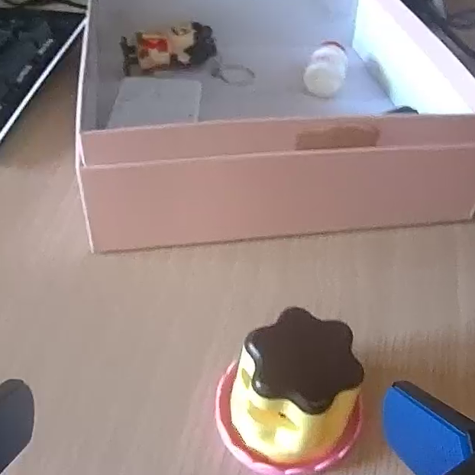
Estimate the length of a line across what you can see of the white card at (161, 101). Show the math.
Physical size ≈ 4.9 cm
Opposite edges: (114, 103), (200, 100)
Apparent size = √((200 - 114)² + (103 - 100)²) = 86 px
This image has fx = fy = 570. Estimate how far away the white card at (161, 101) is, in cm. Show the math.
Distance = focal length × physical size / apparent size = 570 × 4.9 / 86 = 32.5 cm
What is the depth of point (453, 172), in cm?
25.3
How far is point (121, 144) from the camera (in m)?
0.219
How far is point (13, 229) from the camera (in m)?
0.271
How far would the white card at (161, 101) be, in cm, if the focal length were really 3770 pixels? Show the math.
Distance = focal length × physical size / apparent size = 3770 × 4.9 / 86 = 214.8 cm
